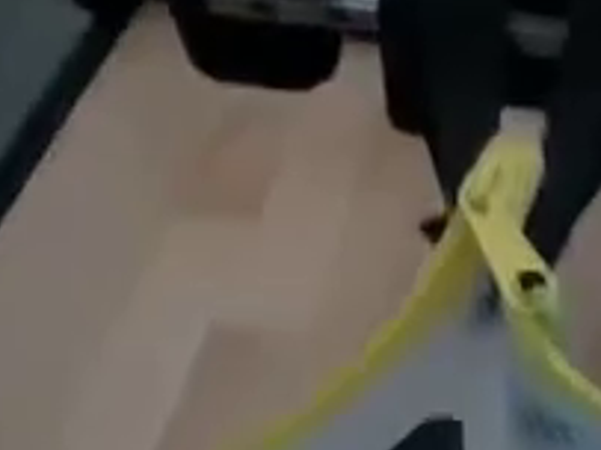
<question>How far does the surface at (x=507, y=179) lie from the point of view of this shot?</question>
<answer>approximately 18.8 cm</answer>
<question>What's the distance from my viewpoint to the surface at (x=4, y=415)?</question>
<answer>approximately 42.7 cm</answer>
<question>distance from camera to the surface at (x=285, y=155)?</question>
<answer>approximately 52.4 cm</answer>
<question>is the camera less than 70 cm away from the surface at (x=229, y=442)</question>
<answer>yep</answer>
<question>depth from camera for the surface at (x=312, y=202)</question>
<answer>approximately 49.9 cm</answer>
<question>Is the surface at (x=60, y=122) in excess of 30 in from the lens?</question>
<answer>nope</answer>
